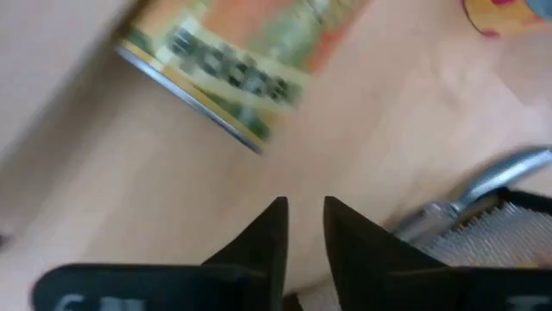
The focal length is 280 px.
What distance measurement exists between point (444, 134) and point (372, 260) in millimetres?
158

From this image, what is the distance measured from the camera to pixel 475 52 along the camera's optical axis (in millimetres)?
184

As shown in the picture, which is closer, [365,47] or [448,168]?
[365,47]

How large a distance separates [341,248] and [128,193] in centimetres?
11.1

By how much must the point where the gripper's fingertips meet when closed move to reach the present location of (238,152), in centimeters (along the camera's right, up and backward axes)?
(-3.2, 2.2, -4.2)

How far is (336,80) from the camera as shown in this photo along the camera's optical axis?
0.531 feet

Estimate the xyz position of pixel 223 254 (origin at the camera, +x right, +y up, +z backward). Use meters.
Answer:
(-0.012, -0.022, -0.063)

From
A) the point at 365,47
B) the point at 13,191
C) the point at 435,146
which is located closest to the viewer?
the point at 13,191

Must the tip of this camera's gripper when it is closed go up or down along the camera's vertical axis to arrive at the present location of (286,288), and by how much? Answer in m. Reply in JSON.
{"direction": "down", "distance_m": 0.060}

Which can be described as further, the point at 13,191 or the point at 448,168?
the point at 448,168

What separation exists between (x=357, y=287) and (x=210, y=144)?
0.103 m

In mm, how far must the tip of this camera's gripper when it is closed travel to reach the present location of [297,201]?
55

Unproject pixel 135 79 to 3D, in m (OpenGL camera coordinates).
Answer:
(-0.069, 0.038, -0.135)

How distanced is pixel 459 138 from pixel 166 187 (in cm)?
18.9

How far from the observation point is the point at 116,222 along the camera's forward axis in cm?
14.0

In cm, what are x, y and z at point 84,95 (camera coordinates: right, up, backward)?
(-9.1, 3.0, -13.0)

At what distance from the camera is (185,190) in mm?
147

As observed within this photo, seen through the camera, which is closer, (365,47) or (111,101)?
(111,101)

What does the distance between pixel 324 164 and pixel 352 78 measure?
53mm

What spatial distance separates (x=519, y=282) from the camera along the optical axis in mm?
35

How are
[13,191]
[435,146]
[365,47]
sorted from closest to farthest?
1. [13,191]
2. [365,47]
3. [435,146]

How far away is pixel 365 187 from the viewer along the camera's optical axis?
0.175 meters

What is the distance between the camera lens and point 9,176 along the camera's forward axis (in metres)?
0.126

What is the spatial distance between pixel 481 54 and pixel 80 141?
245 mm

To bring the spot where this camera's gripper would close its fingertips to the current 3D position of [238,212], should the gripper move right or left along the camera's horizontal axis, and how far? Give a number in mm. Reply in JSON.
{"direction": "left", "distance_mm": 32}

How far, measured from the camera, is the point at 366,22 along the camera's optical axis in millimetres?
162

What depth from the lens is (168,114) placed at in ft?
0.461
